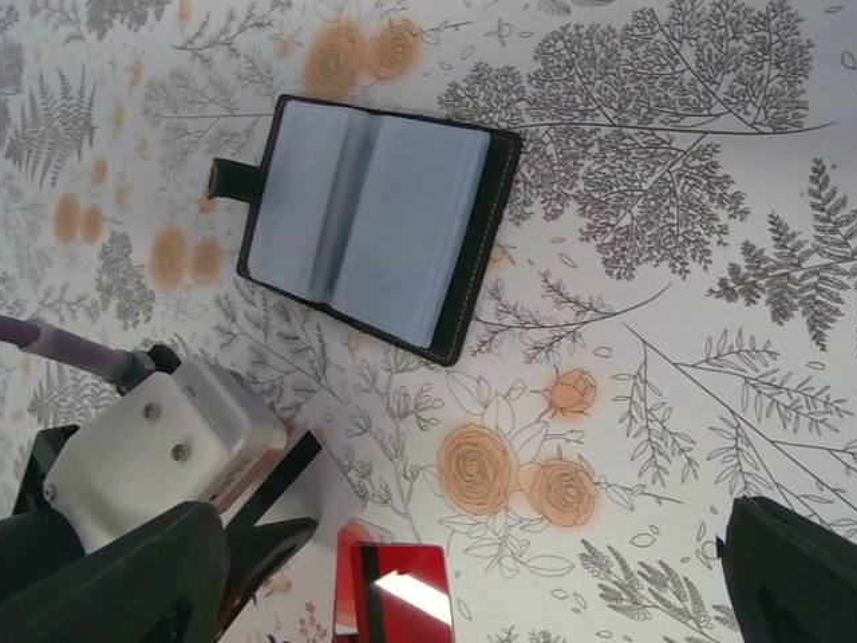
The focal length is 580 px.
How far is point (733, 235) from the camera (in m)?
0.199
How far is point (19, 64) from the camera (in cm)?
50.5
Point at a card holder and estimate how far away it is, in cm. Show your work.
Pixel: (372, 193)
Edges: (321, 310), (381, 111)
Size in the image = √((381 − 321)² + (310 − 111)²) = 208 px
Physical size ≈ 10.1 cm
Distance = focal length × physical size / size in the image = 580 × 10.1 / 208 = 28.2 cm
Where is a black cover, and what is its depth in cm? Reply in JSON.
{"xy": [235, 180], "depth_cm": 31.6}
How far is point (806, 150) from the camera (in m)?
0.188
